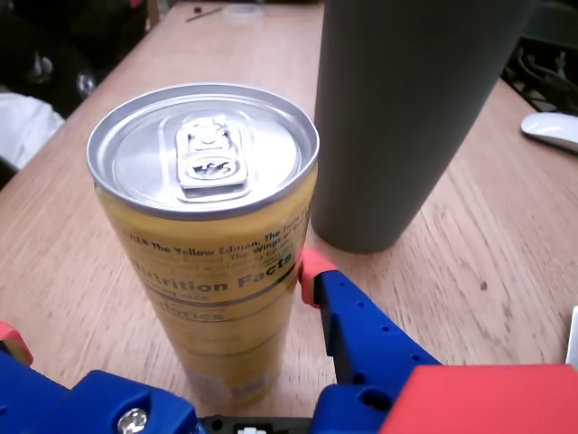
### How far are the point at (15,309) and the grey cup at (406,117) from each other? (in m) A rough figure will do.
approx 0.29 metres

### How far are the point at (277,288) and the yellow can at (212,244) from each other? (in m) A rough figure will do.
approx 0.04 metres

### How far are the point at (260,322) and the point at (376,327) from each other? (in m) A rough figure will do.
approx 0.05 metres

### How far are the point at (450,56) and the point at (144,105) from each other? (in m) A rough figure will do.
approx 0.13 metres

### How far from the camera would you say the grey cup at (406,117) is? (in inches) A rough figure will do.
6 inches or so.

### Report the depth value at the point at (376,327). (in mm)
The point at (376,327) sits about 90 millimetres away.

